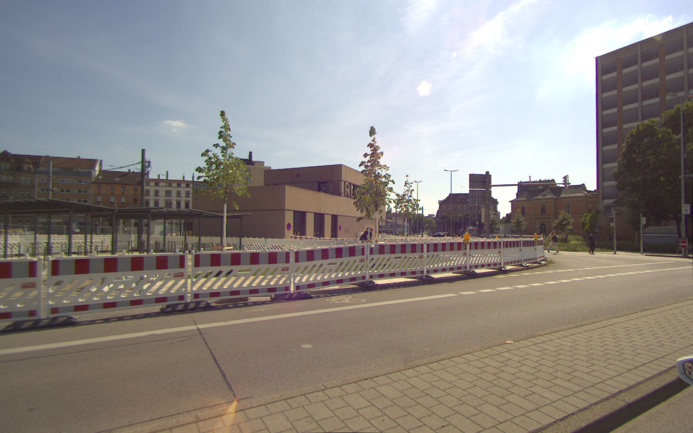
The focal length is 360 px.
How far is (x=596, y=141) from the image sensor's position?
7543 centimetres

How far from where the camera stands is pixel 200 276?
450 inches

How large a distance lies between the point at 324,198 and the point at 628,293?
24.5 meters

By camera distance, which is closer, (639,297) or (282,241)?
(639,297)

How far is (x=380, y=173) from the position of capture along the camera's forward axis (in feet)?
51.3

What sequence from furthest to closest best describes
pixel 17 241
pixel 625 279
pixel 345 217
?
pixel 345 217, pixel 17 241, pixel 625 279

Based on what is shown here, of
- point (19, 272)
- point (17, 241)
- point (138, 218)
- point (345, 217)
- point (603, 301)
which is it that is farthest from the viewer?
point (345, 217)

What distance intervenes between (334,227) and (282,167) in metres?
8.61

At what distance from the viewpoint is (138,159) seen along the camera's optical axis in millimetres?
25782

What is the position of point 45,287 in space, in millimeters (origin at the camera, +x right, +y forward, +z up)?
(-8565, 10012, -1863)

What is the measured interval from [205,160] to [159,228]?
1525cm

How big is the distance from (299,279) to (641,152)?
2088 inches

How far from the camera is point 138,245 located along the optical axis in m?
25.1

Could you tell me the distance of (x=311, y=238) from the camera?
73.3ft

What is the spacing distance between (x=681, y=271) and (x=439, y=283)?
879cm

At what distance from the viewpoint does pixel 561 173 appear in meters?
30.7

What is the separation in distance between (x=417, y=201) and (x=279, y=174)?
15.0 metres

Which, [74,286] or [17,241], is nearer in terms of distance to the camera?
[74,286]

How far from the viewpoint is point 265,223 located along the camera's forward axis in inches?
1015

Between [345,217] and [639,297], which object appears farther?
[345,217]

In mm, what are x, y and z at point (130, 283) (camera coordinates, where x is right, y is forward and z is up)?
(-6139, 9991, -1747)

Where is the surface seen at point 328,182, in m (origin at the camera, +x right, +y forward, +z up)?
(-1.92, 33.94, 3.41)

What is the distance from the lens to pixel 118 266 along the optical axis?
6.31 meters
